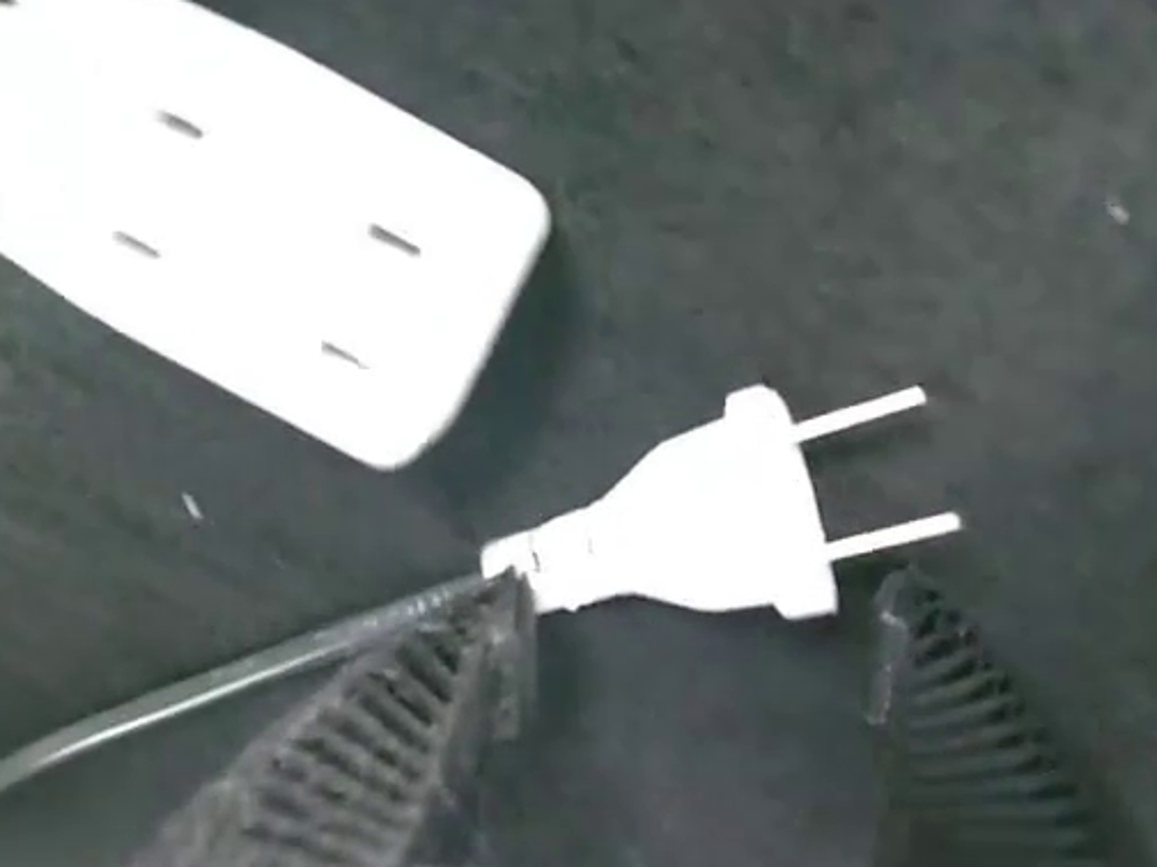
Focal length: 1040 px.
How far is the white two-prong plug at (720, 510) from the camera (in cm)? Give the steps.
Real size ≈ 2.2 cm
Edge pixels: (720, 416), (720, 611)
Size in the image = 611 − 416 = 195 px
Distance from the camera = focal length × real size ÷ size in the image = 1040 × 2.2 ÷ 195 = 11.7 cm
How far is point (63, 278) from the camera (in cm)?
11.0
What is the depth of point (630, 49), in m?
0.104
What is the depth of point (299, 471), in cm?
12.0
